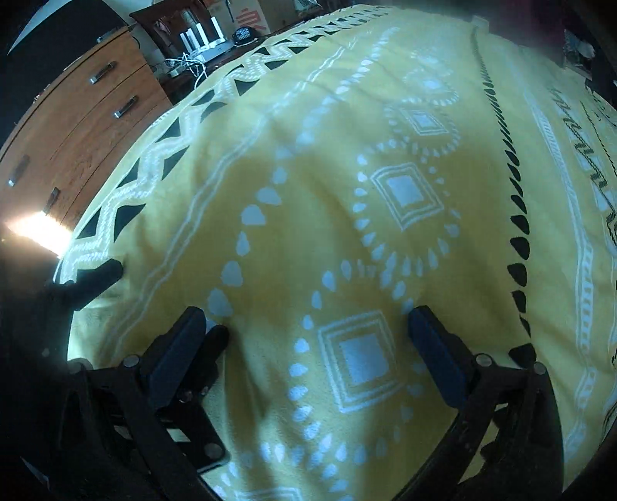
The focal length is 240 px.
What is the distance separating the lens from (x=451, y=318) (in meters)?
0.12

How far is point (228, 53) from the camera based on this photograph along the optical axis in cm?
139.2

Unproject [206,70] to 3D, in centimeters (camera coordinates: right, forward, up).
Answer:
(-71.9, 125.0, 127.5)

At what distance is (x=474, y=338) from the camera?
0.11 meters

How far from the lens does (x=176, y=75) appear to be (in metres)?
1.22

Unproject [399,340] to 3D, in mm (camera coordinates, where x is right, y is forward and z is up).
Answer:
(52, 115, -52)

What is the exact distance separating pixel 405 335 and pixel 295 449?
3.44 inches

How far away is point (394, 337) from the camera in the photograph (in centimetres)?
11.6

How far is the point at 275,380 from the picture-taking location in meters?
0.11

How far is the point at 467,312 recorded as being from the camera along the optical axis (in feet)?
0.38

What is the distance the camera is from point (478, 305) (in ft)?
0.38

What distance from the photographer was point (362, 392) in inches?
4.06

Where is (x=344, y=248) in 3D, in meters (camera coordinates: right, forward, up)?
(0.023, 0.138, -0.001)
